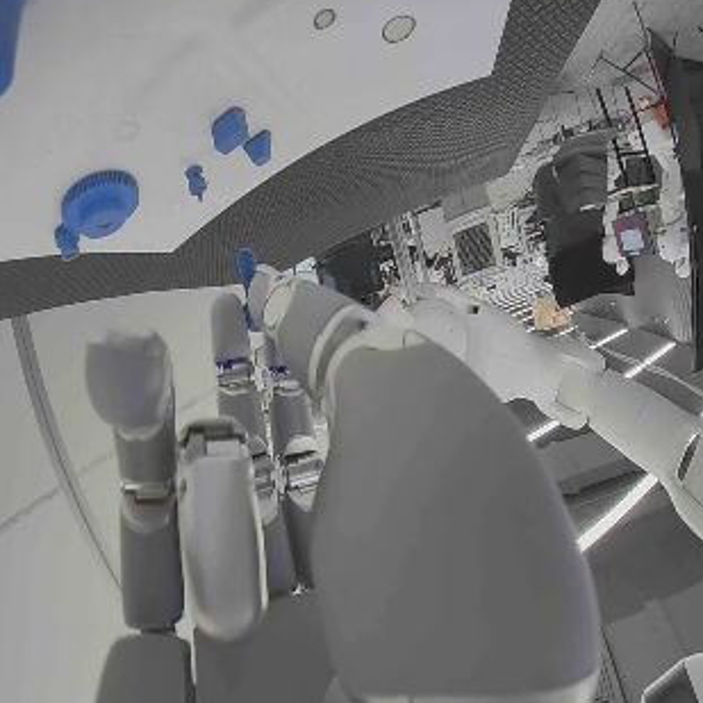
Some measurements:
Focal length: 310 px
camera range to the spot at (619,442):
34.4 centimetres
estimated depth of the spot at (285,178):
33.2 centimetres
farther from viewpoint the spot at (622,337) vs the spot at (449,101):
the spot at (622,337)
camera-nearest of the spot at (158,260) and the spot at (260,235):
the spot at (158,260)
the spot at (185,246) observed depth:
37.4 centimetres
distance between the spot at (449,101) and the spot at (185,246):
34.8 centimetres
